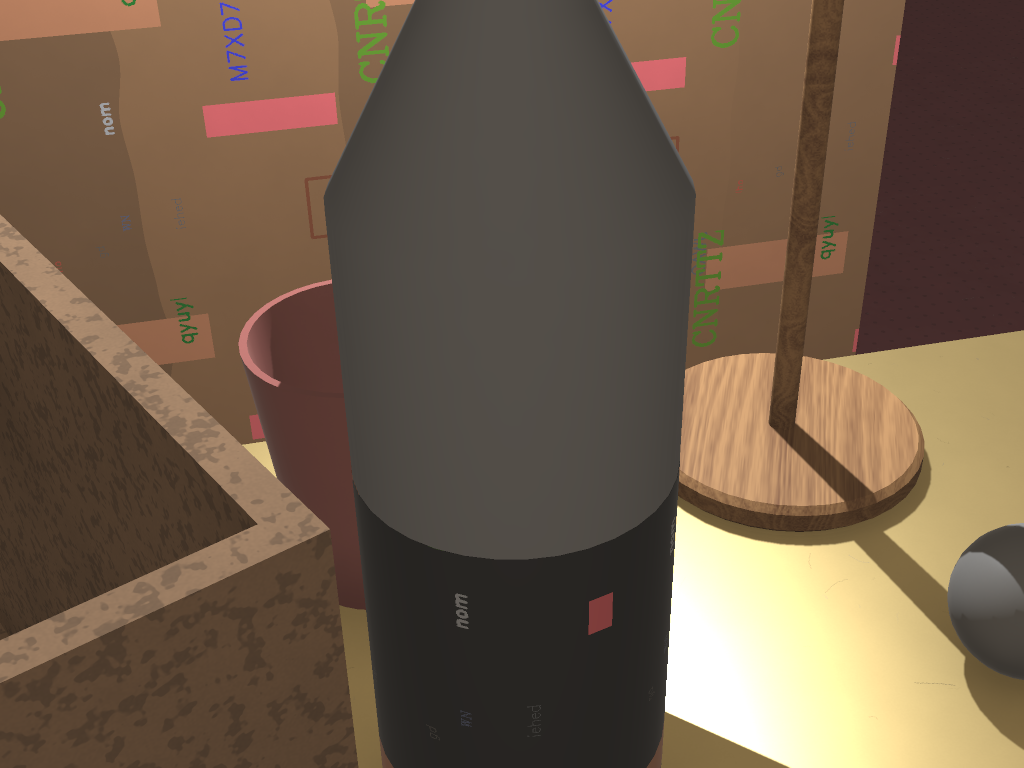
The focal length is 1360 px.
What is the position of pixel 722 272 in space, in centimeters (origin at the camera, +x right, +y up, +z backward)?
(16.8, 8.9, -108.3)

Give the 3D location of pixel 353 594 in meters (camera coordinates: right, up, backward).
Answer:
(-0.063, -0.083, -0.535)

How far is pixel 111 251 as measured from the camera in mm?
955

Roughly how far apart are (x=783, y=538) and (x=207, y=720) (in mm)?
374

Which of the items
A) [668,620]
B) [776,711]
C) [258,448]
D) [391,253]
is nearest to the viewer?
[391,253]

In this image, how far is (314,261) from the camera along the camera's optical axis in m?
1.00

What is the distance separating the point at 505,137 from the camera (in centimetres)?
28.3

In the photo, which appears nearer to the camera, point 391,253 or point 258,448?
point 391,253

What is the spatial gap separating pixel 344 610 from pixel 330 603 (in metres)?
0.30

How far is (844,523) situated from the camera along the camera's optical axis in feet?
1.88

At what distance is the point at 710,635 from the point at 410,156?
0.29 meters

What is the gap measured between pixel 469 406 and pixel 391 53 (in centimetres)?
8.1

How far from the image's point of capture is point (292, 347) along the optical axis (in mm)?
537

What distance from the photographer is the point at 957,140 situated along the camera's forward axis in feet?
8.43

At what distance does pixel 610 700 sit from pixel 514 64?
0.17 metres

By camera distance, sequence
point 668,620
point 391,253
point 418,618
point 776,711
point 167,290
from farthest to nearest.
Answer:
point 167,290
point 776,711
point 668,620
point 418,618
point 391,253

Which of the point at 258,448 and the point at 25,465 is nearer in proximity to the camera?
the point at 25,465

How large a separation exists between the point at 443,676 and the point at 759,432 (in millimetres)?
293

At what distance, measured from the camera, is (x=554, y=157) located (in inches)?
11.21

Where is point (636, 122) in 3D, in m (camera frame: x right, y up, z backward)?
(0.027, 0.057, -0.297)

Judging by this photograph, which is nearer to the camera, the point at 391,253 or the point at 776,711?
the point at 391,253

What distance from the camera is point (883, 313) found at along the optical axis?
2.04m

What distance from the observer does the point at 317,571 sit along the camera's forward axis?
0.786 feet
